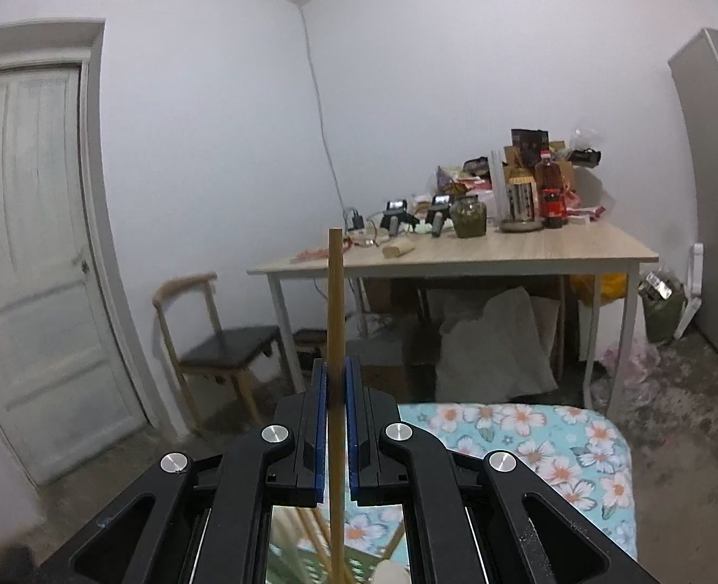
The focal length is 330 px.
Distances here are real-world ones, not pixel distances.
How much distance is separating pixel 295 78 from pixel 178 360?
6.421 ft

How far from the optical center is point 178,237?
51.08 inches

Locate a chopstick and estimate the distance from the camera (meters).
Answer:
[335, 311], 0.120 meters

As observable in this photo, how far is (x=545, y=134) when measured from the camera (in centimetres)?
126.0

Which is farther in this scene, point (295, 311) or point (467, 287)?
point (295, 311)

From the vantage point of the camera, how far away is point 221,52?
1.398 m

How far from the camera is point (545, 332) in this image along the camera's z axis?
117.2cm

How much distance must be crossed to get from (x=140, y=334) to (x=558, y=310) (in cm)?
175.4

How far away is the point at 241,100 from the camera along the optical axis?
5.140ft

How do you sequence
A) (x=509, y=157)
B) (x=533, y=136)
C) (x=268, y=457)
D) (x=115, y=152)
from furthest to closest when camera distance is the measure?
(x=509, y=157) > (x=533, y=136) > (x=115, y=152) > (x=268, y=457)

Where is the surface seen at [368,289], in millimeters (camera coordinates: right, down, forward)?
(51, -12, 1688)

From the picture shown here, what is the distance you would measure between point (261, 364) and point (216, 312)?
0.434m

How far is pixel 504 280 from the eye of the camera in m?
1.484

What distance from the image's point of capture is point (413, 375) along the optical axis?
1175 millimetres

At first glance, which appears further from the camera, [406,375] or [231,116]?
[231,116]

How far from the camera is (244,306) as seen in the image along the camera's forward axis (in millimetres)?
1630

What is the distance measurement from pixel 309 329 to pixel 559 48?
228.7 centimetres

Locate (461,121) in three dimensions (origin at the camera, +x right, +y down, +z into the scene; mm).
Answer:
(621, -1005, 1717)
